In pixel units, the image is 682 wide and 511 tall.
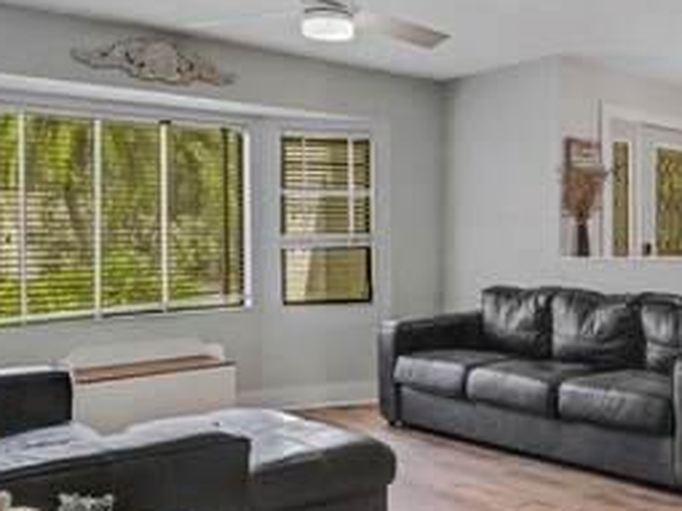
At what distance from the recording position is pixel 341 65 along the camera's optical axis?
5.74 metres

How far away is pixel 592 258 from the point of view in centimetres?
514

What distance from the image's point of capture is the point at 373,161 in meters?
6.03

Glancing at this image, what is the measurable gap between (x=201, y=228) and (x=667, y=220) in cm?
364

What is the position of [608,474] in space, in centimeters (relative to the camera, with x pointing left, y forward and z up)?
(-132, 376, -109)

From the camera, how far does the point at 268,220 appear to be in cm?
586

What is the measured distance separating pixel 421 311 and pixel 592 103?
2051mm

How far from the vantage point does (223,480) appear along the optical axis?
2.26 metres

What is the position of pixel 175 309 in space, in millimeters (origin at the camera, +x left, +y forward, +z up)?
(1022, 5591, -346)

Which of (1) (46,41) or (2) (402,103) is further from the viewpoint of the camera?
(2) (402,103)

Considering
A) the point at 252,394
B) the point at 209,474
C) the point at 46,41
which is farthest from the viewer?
the point at 252,394

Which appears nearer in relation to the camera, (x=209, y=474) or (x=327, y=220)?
(x=209, y=474)

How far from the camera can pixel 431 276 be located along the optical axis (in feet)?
20.4

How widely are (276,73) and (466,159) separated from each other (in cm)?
155

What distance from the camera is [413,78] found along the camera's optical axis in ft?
20.0

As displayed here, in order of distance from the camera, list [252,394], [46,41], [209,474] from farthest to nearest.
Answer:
[252,394]
[46,41]
[209,474]

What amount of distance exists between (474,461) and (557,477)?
20.5 inches

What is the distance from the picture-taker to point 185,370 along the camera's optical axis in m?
5.13

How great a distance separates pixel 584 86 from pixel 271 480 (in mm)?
3899

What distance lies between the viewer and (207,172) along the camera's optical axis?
5747 millimetres

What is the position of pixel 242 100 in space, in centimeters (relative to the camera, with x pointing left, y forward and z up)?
(59, 537, 100)

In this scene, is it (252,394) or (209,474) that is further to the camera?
(252,394)

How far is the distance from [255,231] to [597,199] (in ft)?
7.96
